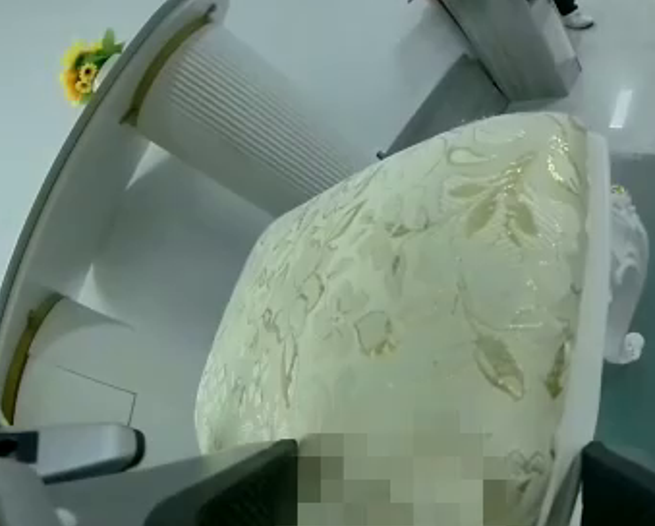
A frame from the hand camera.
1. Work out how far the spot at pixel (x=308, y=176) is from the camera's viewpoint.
In this image, the depth of the spot at pixel (x=308, y=176) is roughly 0.639 m.
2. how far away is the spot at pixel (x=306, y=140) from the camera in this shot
The estimated depth of the spot at pixel (x=306, y=140) from the camera is 0.611 m.
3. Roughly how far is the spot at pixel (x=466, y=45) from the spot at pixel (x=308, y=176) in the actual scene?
distance from the spot at pixel (x=466, y=45) to the spot at pixel (x=308, y=176) is roughly 1.229 m
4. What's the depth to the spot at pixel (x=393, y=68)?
Seen from the camera, the spot at pixel (x=393, y=68) lies at a depth of 1.113 m.
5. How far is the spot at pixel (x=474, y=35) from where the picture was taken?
The estimated depth of the spot at pixel (x=474, y=35) from the camera is 1.073 m.
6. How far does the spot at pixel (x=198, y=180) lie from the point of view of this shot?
The depth of the spot at pixel (x=198, y=180) is 0.955 m.
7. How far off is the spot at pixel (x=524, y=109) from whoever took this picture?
The picture puts the spot at pixel (x=524, y=109) at a depth of 1.139 m.
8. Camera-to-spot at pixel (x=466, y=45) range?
Along the camera's viewing axis, the spot at pixel (x=466, y=45) is 1.169 m out.
